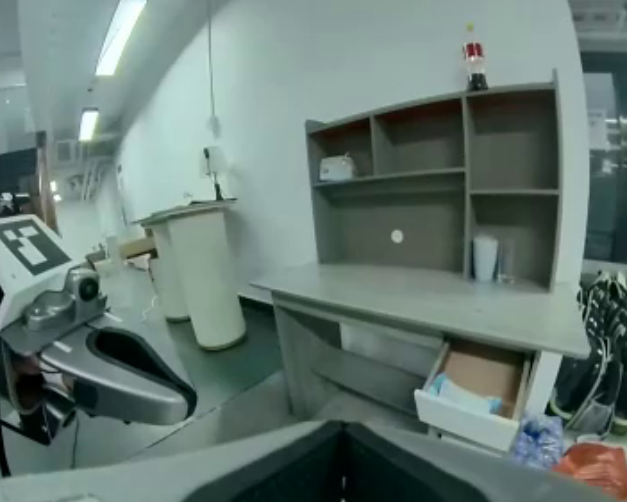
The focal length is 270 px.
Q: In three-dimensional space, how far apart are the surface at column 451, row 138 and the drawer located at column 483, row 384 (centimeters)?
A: ~76.2 centimeters
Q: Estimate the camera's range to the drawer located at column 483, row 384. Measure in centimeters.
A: The camera is 47.4 centimeters from the drawer located at column 483, row 384.
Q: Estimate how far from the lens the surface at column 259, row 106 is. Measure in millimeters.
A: About 1449 millimeters from the camera.
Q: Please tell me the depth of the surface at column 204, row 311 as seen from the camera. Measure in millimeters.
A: I'd say 1368 millimeters.
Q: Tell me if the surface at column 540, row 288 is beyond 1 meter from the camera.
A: no
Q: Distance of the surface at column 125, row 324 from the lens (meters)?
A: The depth is 0.203 meters.
